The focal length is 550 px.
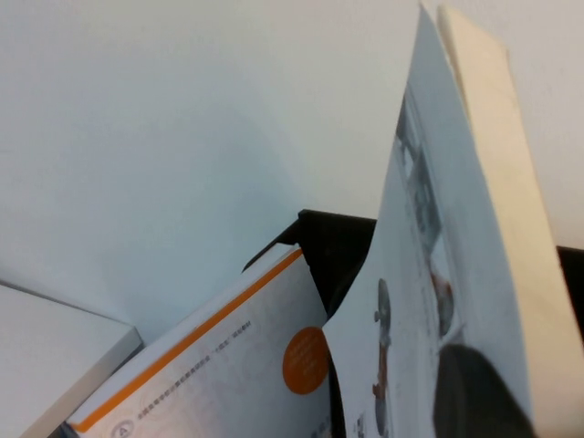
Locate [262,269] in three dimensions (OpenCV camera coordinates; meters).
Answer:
(-0.020, 0.028, 0.399)

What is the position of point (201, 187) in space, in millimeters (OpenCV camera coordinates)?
(-75, -36, 465)

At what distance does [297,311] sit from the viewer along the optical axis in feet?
1.365

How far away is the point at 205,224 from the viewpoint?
49.5 centimetres

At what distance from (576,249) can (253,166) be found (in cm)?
22.1

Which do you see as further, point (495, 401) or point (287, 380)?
point (287, 380)

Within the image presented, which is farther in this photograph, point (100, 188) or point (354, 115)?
point (100, 188)

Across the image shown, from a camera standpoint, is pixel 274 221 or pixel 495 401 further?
pixel 274 221

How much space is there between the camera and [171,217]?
52.2 centimetres

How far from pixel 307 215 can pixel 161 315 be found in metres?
0.323

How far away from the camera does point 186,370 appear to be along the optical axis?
0.355 m

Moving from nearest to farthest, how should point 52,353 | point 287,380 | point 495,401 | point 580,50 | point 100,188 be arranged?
1. point 495,401
2. point 580,50
3. point 287,380
4. point 100,188
5. point 52,353

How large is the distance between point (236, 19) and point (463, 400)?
0.324 m

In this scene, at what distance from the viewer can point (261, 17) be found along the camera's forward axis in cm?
35.2

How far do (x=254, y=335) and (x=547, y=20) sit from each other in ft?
0.857

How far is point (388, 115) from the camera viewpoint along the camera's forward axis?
0.339m

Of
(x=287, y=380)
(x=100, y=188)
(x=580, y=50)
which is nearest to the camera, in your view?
(x=580, y=50)

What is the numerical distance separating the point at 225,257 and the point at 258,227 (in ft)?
0.229

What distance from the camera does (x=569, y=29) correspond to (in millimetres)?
278

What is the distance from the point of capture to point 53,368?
2.531 feet

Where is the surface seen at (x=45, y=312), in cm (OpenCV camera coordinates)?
(-38.8, 13.0, 88.4)

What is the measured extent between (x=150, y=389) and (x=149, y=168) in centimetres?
22.2

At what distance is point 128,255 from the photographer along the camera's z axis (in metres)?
0.622
